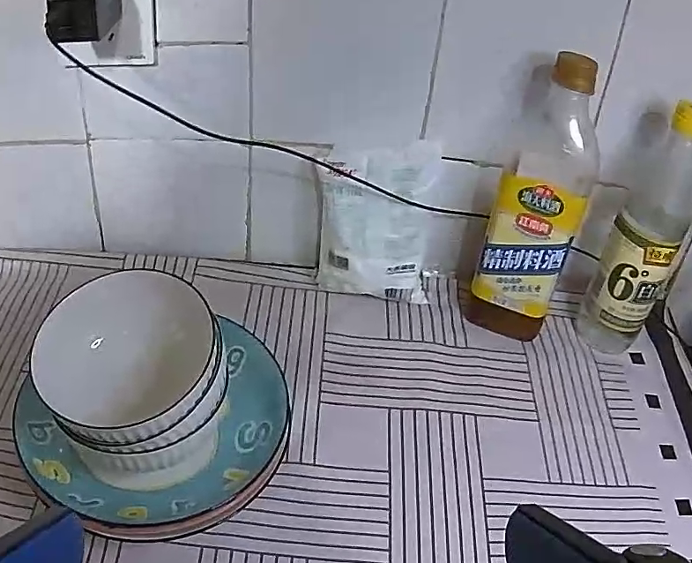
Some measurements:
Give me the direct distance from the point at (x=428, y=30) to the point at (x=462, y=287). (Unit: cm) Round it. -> 25 cm.
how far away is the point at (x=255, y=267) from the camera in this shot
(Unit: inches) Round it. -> 25 in.
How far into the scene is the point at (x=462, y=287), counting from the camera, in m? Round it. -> 0.64 m.
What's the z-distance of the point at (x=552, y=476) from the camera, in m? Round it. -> 0.48 m.
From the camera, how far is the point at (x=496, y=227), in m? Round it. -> 0.53 m.
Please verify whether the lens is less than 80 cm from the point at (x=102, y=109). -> Yes.
